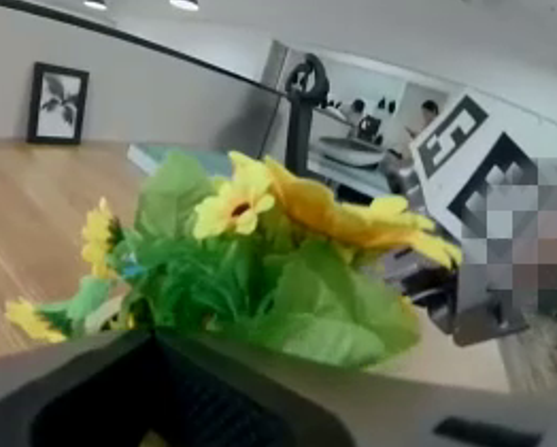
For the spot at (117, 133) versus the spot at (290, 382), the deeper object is the spot at (117, 133).
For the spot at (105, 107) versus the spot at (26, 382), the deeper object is the spot at (105, 107).
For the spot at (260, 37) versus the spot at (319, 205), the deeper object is the spot at (260, 37).
